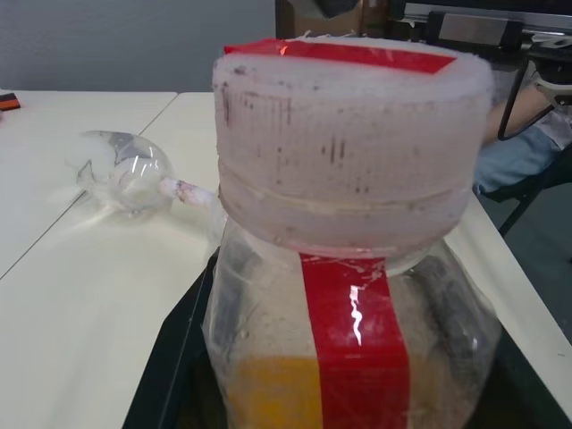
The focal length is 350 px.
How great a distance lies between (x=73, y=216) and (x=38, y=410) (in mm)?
187

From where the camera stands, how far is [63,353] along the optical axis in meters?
0.216

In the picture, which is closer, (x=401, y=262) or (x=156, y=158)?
(x=401, y=262)

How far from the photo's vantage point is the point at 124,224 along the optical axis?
317 millimetres

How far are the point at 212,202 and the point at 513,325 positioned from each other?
229mm

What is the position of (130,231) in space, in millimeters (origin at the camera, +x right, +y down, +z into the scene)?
(-138, 14, 309)

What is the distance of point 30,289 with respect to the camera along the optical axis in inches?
10.23

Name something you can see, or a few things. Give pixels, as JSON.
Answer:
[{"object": "wine glass", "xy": [125, 170]}]

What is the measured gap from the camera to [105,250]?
0.955ft

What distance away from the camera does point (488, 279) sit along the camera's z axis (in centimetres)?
26.3

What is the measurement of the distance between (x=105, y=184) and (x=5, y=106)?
1.432 feet

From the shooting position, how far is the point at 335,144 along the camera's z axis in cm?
6.4

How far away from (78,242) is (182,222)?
3.47 inches

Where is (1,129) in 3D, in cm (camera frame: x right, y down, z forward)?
(-41.6, -12.6, 50.8)

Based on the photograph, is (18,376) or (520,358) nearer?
(520,358)

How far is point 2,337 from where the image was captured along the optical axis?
226 millimetres

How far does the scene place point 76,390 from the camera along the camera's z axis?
0.197 m

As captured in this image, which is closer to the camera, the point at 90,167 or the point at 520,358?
the point at 520,358
